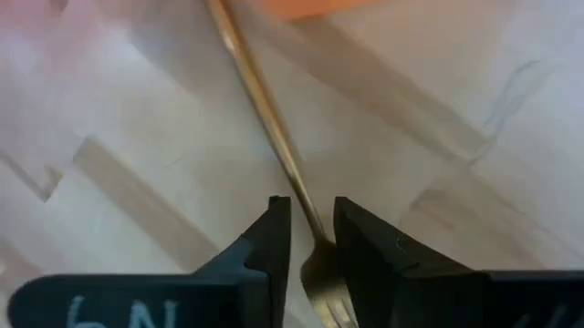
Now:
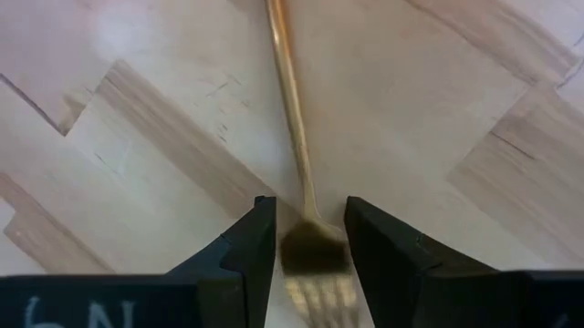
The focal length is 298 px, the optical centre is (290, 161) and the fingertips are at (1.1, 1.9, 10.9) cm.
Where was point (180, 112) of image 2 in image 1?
[142, 181]
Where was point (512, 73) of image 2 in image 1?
[432, 151]
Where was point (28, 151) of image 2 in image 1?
[15, 213]
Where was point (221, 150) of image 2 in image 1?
[179, 215]
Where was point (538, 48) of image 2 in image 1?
[452, 130]
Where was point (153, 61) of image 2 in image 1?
[118, 137]
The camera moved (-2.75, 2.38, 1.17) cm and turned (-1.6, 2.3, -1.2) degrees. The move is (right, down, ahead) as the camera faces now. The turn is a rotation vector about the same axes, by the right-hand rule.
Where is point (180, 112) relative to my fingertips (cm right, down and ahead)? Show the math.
Same point in image 1: (142, 181)
Lens distortion: small
With the camera's turn undone = (142, 181) rotated by (1.6, -2.3, 1.2) degrees = (127, 170)
Disparity in y = 170 - 112 = 58 px
Pixels from centre = 170 - 161 = 9 px
Depth = (focal length · move down - pixels from centre · move ahead) / disparity = (298 · 2.38 - 9 · 1.17) / 58 = (709.24 - 10.53) / 58 = 698.71 / 58 = 12.0 cm
Right of the camera = (x - centre x) · depth / focal length = (180 - 290) · 12.0 / 298 = -4.4 cm
Down from the camera = (y - centre y) · depth / focal length = (112 - 161) · 12.0 / 298 = -2.0 cm
From the fingertips = (right, down, depth) - fingertips = (-4.4, -2.0, 12.0) - (1.1, 1.9, 10.9) = (-5.5, -3.9, 1.1) cm
Would closing now pinch that exact spot? no
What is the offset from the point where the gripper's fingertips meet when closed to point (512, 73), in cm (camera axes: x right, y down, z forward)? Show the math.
Same point in image 1: (432, 151)
Lens distortion: small
With the camera's turn undone = (432, 151) rotated by (1.6, -2.3, 1.2) degrees = (418, 146)
Disparity in x = 418 - 512 = -94 px
Pixels from centre = 418 - 290 = 128 px
Depth = (focal length · move right - pixels from centre · move ahead) / disparity = (298 · (-2.75) - 128 · 1.17) / (-94) = (-819.5 - 149.76) / (-94) = -969.26 / (-94) = 10.3 cm
Right of the camera = (x - centre x) · depth / focal length = (512 - 290) · 10.3 / 298 = 7.7 cm
Down from the camera = (y - centre y) · depth / focal length = (73 - 161) · 10.3 / 298 = -3.0 cm
From the fingertips = (right, down, depth) - fingertips = (7.7, -3.0, 10.3) - (1.1, 1.9, 10.9) = (6.6, -4.9, -0.6) cm
Would closing now pinch that exact spot? no
